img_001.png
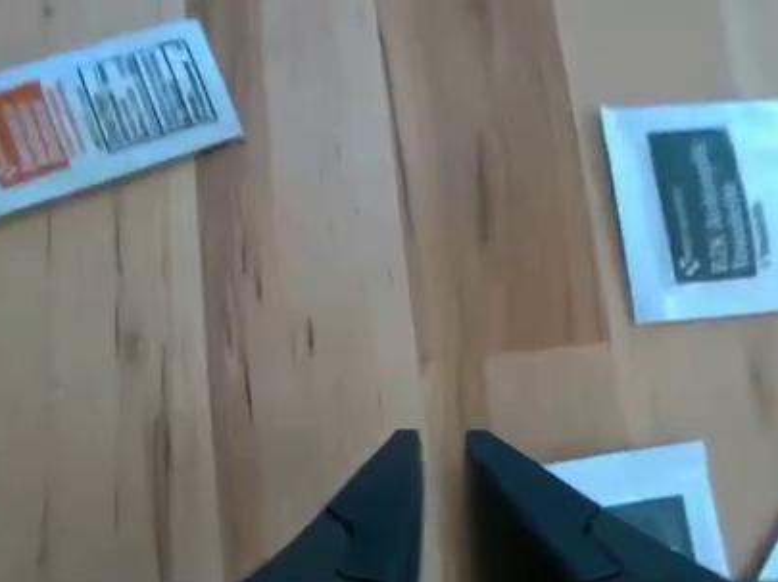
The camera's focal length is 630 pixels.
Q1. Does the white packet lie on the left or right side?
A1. left

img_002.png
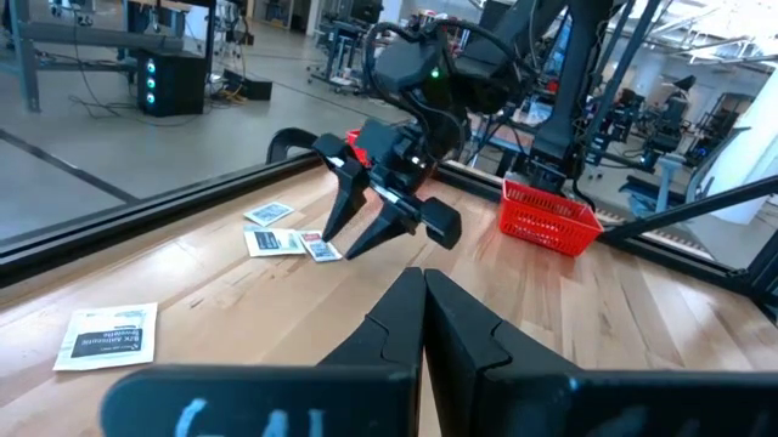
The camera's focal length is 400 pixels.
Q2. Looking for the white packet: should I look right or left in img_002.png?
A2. left

